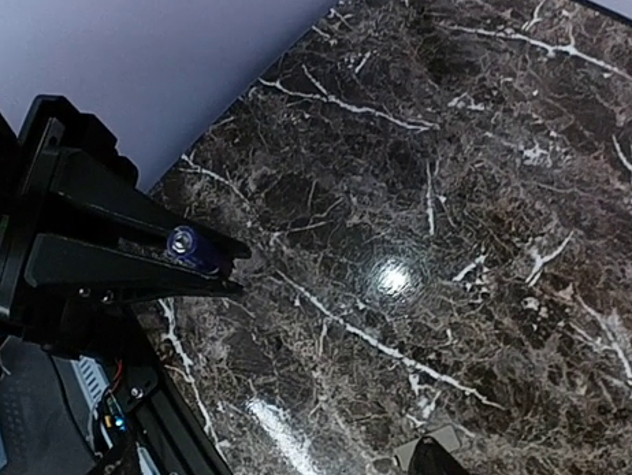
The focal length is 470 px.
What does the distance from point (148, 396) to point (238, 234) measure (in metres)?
0.23

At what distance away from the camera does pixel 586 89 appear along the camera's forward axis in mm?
459

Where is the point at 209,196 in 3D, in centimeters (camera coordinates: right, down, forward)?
(-14.0, -5.4, 60.8)

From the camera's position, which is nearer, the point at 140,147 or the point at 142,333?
the point at 142,333

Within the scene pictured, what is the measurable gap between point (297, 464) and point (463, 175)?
34.0cm

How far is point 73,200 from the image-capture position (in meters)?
0.15

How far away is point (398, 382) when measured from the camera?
42.3 cm

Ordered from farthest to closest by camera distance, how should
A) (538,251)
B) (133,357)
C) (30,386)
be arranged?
(30,386) → (133,357) → (538,251)

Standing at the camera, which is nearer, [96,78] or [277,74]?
[96,78]

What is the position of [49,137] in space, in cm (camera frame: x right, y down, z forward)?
(-10.8, -4.1, 16.7)

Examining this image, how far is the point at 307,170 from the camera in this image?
0.56 metres

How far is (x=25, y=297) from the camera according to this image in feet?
0.48

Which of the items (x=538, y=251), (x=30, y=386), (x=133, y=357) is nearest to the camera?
(x=538, y=251)

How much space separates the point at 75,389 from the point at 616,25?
86.1 cm

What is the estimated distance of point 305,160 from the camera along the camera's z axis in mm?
571

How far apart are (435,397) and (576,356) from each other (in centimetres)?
13.5

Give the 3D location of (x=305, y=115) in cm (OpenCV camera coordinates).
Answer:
(-1.2, -16.0, 60.2)

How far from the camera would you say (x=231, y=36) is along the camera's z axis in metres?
0.65

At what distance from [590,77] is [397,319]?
357mm

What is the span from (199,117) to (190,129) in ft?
0.08

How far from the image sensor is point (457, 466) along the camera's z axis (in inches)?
3.17

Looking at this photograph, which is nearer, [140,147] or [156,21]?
[156,21]

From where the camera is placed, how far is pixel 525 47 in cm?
51.1
